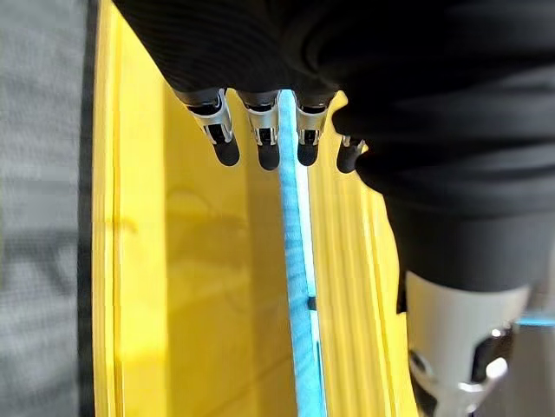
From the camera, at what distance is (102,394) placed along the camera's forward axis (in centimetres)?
34.2

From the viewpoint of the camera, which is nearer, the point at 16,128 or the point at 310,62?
the point at 310,62

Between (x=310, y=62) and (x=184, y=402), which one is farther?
(x=184, y=402)

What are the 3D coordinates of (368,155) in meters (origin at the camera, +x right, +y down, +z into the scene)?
(0.021, -0.017, 0.066)

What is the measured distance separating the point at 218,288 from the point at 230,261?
62 mm

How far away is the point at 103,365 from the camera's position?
1.136 feet

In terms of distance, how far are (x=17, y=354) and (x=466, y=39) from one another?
623 millimetres

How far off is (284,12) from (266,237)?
2.033ft

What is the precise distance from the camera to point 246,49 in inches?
2.87

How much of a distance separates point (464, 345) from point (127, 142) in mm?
476

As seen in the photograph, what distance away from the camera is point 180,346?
0.42m

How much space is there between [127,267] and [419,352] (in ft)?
1.31

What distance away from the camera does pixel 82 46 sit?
0.57m

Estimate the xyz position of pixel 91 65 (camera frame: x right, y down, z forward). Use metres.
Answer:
(-0.411, -0.339, 0.581)

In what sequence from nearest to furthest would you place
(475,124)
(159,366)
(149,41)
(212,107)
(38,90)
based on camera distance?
1. (475,124)
2. (149,41)
3. (212,107)
4. (159,366)
5. (38,90)

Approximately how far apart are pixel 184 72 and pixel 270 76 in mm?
28

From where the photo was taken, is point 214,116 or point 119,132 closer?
point 214,116

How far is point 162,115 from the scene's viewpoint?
0.47m

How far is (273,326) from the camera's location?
0.62m

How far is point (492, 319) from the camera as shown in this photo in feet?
0.20

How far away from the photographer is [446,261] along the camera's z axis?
6.0 cm

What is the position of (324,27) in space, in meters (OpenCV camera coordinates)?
(0.008, -0.038, 0.053)

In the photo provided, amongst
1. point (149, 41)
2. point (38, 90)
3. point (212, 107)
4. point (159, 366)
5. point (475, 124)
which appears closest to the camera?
point (475, 124)
